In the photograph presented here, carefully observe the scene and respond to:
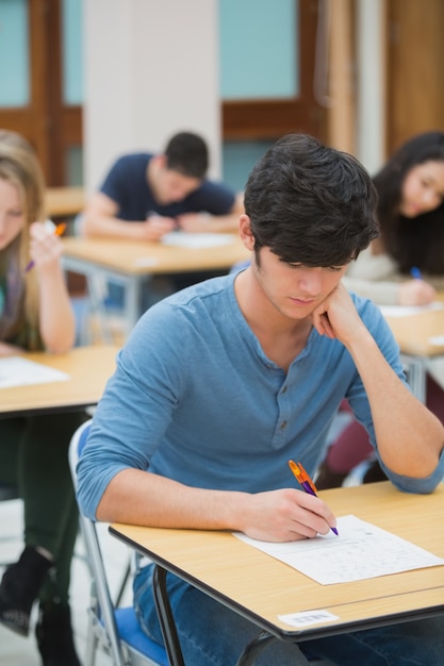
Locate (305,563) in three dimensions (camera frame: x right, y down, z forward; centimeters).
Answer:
(11, 32, 261)

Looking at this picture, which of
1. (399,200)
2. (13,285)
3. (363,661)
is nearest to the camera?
(363,661)

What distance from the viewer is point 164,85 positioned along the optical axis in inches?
403

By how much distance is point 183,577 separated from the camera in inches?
100.0

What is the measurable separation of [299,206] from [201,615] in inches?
24.6

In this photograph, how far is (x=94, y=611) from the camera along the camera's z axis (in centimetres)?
336

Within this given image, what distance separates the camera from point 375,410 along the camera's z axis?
313 centimetres

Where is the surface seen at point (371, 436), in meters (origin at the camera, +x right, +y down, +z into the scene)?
(0.26, 0.18, 3.28)

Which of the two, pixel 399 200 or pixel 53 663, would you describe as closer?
pixel 53 663

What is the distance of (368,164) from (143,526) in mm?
9767

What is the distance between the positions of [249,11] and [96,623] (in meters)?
9.28

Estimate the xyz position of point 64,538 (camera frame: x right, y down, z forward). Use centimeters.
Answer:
(-35, 46, 424)

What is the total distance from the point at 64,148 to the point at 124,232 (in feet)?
13.2

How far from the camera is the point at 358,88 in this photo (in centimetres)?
1238

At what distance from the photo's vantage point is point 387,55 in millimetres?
12224

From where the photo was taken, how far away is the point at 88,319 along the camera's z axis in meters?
8.63

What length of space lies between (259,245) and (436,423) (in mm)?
498

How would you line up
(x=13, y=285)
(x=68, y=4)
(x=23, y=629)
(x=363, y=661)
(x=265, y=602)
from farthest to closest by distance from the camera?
(x=68, y=4), (x=13, y=285), (x=23, y=629), (x=363, y=661), (x=265, y=602)

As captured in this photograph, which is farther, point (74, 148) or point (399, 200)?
point (74, 148)

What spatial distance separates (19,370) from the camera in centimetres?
449

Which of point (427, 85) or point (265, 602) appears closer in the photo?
point (265, 602)

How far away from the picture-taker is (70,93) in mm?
11959

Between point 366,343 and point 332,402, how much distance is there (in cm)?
19
